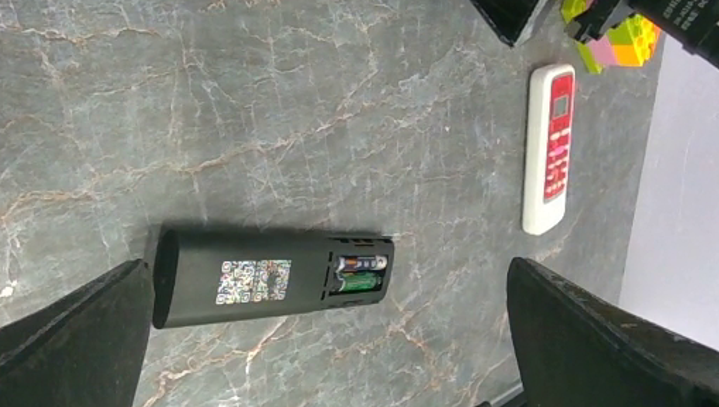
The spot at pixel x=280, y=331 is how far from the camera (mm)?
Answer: 305 millimetres
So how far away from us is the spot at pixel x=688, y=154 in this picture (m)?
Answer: 0.749 metres
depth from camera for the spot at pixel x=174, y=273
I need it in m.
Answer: 0.231 metres
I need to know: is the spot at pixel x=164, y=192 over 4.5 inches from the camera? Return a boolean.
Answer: true
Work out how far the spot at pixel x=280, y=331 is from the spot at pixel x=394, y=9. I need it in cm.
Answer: 17.9 centimetres
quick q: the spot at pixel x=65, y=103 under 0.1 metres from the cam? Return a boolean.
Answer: false
